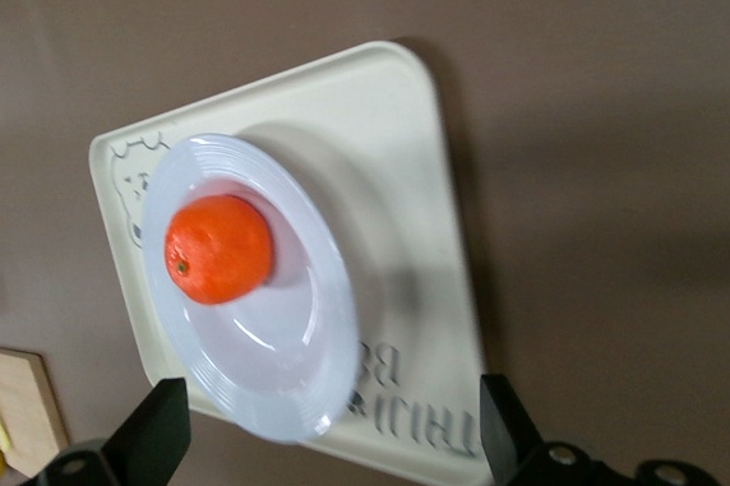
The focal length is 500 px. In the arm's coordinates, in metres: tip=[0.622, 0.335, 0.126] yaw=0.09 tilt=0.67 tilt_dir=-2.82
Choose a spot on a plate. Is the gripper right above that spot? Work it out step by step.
Plate: pixel (272, 353)
Going straight down, the gripper lands at: (491, 266)
Error right in the image ≈ -0.170 m
Error up in the image ≈ -0.111 m
Image right, in the arm's axes = (cos(yaw), sin(yaw)) = (cos(0.09), sin(0.09)) = (0.996, 0.090)
Image up, in the arm's axes = (-sin(yaw), cos(yaw)) = (-0.090, 0.996)
Move = error right × image right + error up × image up = -0.170 × (0.996, 0.090) + (-0.111) × (-0.090, 0.996) = (-0.159, -0.126) m
Target = tip + move = (0.622, 0.335) + (-0.159, -0.126) = (0.463, 0.209) m
Distance to move = √((-0.159)² + (-0.126)²) = 0.203 m
Lined up (within 0.02 m)? 0.203 ≥ 0.02, so no
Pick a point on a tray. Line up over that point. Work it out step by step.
Tray: pixel (349, 120)
Going straight down, the gripper lands at: (491, 266)
Error right in the image ≈ -0.089 m
Error up in the image ≈ 0.072 m
Image right, in the arm's axes = (cos(yaw), sin(yaw)) = (cos(0.09), sin(0.09)) = (0.996, 0.090)
Image up, in the arm's axes = (-sin(yaw), cos(yaw)) = (-0.090, 0.996)
Move = error right × image right + error up × image up = -0.089 × (0.996, 0.090) + 0.072 × (-0.090, 0.996) = (-0.095, 0.064) m
Target = tip + move = (0.622, 0.335) + (-0.095, 0.064) = (0.527, 0.399) m
Distance to move = √((-0.095)² + 0.064²) = 0.115 m
Lined up before the move (within 0.02 m)? 0.115 ≥ 0.02, so no
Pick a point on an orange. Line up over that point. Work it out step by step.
Orange: pixel (218, 248)
Going straight down, the gripper lands at: (491, 266)
Error right in the image ≈ -0.153 m
Error up in the image ≈ -0.005 m (as if seen from straight overhead; perspective puts the point's pixel above the landing spot)
Image right, in the arm's axes = (cos(yaw), sin(yaw)) = (cos(0.09), sin(0.09)) = (0.996, 0.090)
Image up, in the arm's axes = (-sin(yaw), cos(yaw)) = (-0.090, 0.996)
Move = error right × image right + error up × image up = -0.153 × (0.996, 0.090) + (-0.005) × (-0.090, 0.996) = (-0.152, -0.019) m
Target = tip + move = (0.622, 0.335) + (-0.152, -0.019) = (0.470, 0.316) m
Distance to move = √((-0.152)² + (-0.019)²) = 0.153 m
Lined up before the move (within 0.02 m)? 0.153 ≥ 0.02, so no
